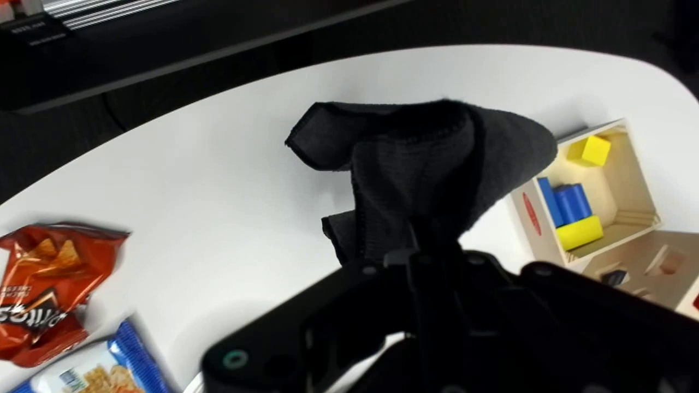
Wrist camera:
Of point (297,338) and point (170,134), the camera is farther from point (170,134).
The depth of point (649,45) is 53 in.
Measured point to point, point (297,338) and point (296,180) are 15 in apart.
The image puts point (560,202) at a depth of 19 in.
From the lens, point (590,30) is about 53 in away.
Point (296,180) appears at a camera distance of 19 in.
